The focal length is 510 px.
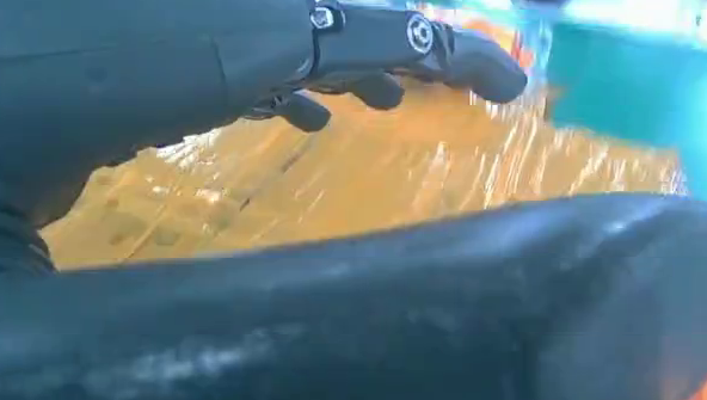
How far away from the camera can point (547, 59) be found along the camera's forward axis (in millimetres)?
567

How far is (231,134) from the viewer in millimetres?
428

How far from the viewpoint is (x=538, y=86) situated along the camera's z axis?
1.676 ft

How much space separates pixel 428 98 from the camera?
486 mm

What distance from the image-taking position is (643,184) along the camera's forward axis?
0.363 meters
